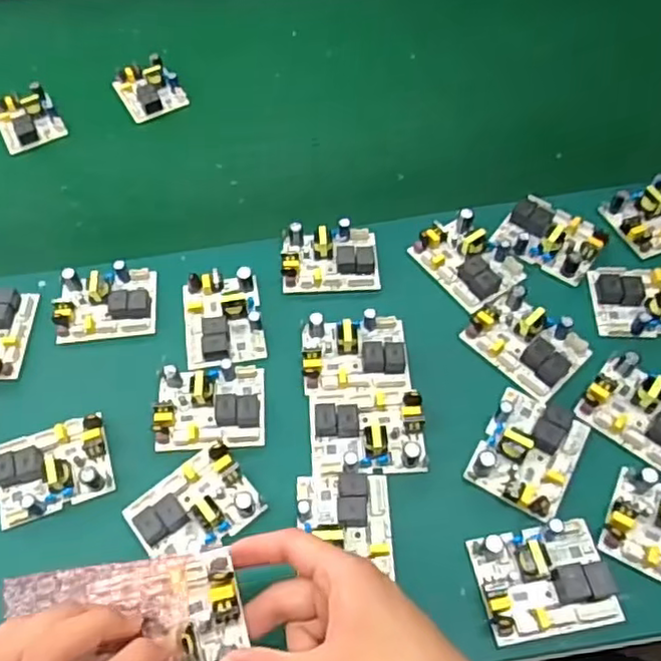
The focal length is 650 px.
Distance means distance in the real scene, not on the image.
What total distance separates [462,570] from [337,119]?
1.541 feet

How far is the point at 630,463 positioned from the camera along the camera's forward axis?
46.9 cm

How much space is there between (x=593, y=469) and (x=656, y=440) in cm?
4.9

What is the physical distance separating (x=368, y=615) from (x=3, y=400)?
339mm

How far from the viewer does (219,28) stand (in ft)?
2.64

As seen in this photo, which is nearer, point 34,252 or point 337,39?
point 34,252

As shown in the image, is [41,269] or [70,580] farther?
[41,269]

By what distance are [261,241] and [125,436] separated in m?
0.21

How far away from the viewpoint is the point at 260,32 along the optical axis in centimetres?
79.4

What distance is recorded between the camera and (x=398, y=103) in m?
0.72

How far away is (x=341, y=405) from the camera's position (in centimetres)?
47.4

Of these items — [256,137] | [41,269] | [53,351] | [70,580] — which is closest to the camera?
[70,580]

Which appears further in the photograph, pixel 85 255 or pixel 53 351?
pixel 85 255

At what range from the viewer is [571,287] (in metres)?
0.55

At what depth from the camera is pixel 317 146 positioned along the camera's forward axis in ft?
2.21

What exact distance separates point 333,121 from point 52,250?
1.050ft

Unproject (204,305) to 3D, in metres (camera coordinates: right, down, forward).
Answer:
(-0.105, -0.021, 0.531)

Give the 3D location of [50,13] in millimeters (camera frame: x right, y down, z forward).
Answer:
(-368, -417, 814)

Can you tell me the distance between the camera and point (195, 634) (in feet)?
1.16

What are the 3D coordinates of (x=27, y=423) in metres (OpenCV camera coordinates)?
(-0.234, 0.072, 0.493)

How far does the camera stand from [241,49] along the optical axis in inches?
30.39

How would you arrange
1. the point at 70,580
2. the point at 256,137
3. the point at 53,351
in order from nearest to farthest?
the point at 70,580 < the point at 53,351 < the point at 256,137

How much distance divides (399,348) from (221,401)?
0.14 meters
